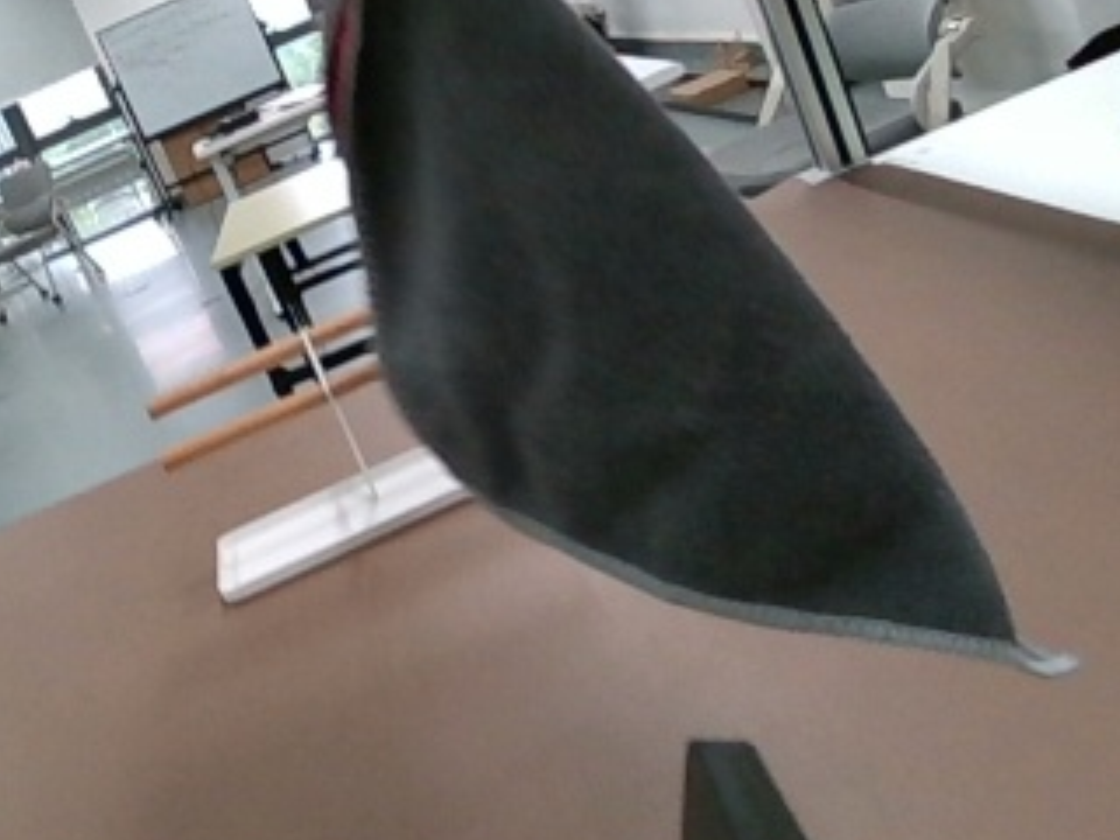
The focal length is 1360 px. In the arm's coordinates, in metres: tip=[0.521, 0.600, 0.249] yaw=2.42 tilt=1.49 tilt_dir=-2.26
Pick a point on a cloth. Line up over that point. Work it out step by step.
Cloth: pixel (624, 302)
Spot straight below the gripper: below the picture
Error right in the picture ≈ 0.069 m
Error up in the picture ≈ 0.146 m
Picture right, in the arm's axes = (cos(yaw), sin(yaw)) = (cos(2.42), sin(2.42)) = (-0.751, 0.661)
Picture up, in the arm's axes = (-sin(yaw), cos(yaw)) = (-0.661, -0.751)
Move = error right × picture right + error up × picture up = 0.069 × (-0.751, 0.661) + 0.146 × (-0.661, -0.751) = (-0.148, -0.064) m
New position = tip + move = (0.521, 0.600) + (-0.148, -0.064) = (0.373, 0.536) m
Distance to move = √((-0.148)² + (-0.064)²) = 0.161 m
Lined up before the move (within 0.02 m)? 0.161 ≥ 0.02, so no
